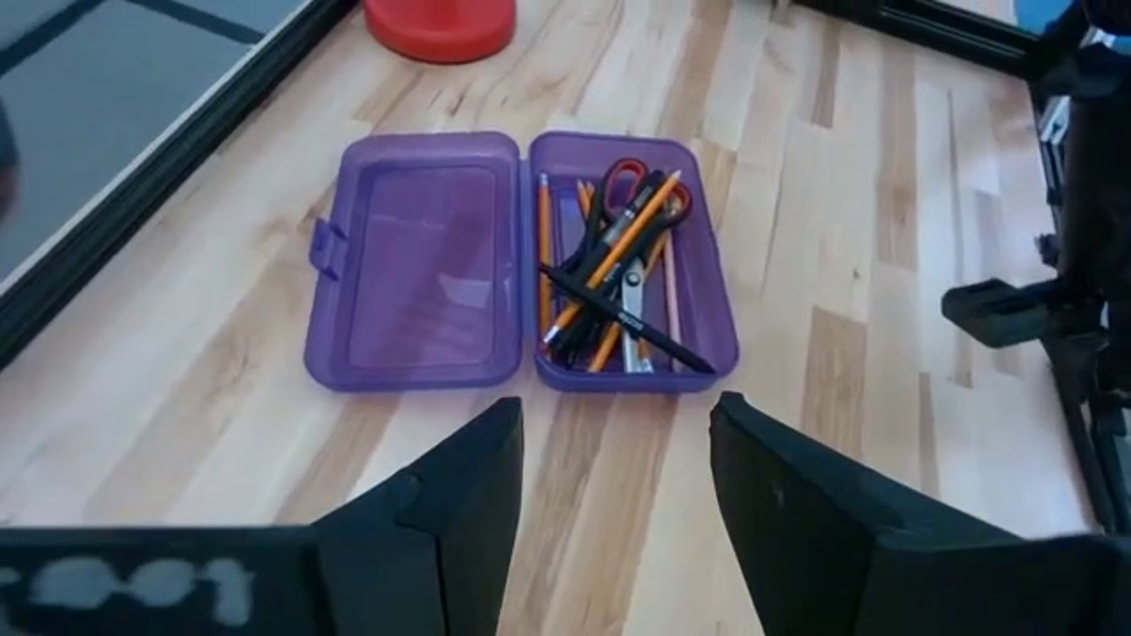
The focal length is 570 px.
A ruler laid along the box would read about 11.4 inches.
